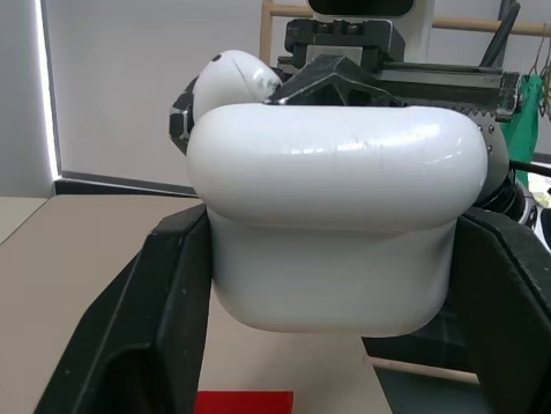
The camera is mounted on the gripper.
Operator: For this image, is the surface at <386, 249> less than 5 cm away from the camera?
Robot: no
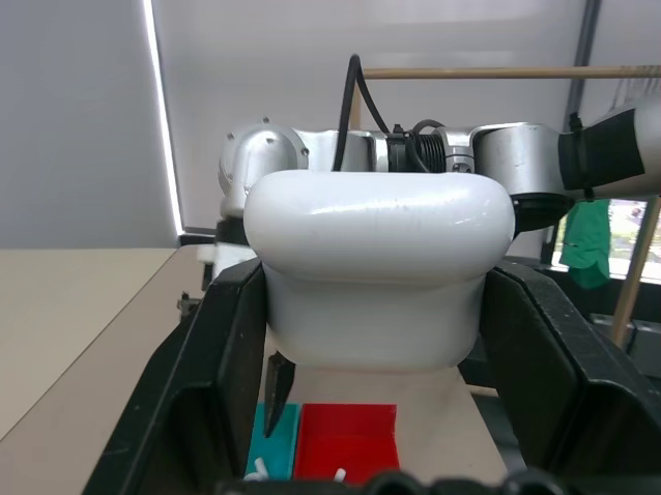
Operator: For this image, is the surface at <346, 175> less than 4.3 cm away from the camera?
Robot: no
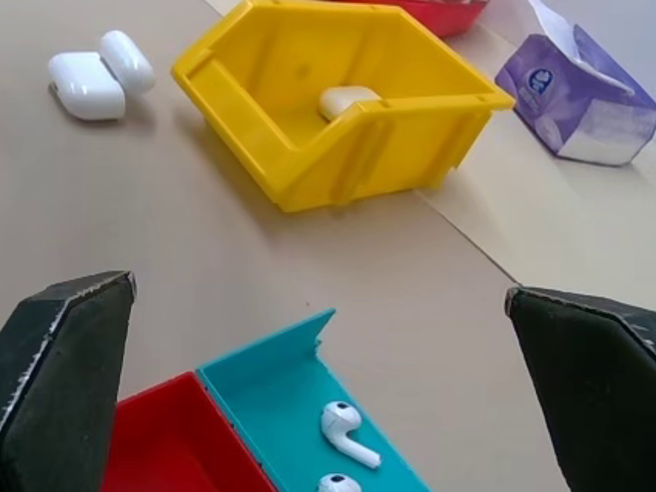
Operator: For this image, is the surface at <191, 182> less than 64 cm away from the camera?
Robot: yes
